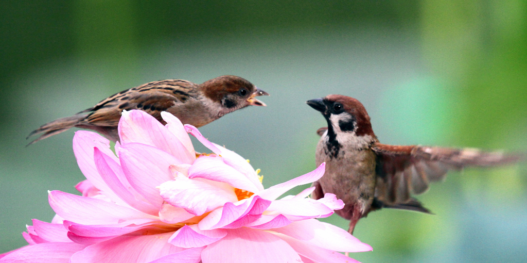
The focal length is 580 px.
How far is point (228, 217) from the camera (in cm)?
31.0
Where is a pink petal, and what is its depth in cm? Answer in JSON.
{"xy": [93, 210], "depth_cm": 33.3}
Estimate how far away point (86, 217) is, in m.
0.333
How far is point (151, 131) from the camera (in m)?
0.341
